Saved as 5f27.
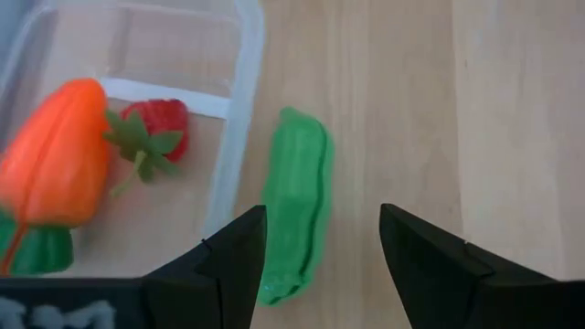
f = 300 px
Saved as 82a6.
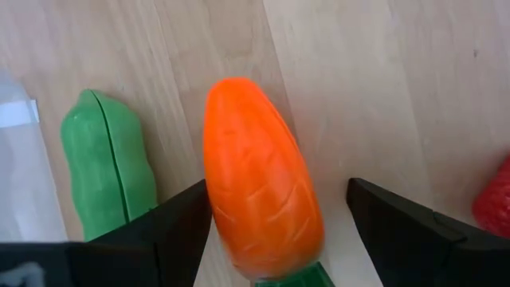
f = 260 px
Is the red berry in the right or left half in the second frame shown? right
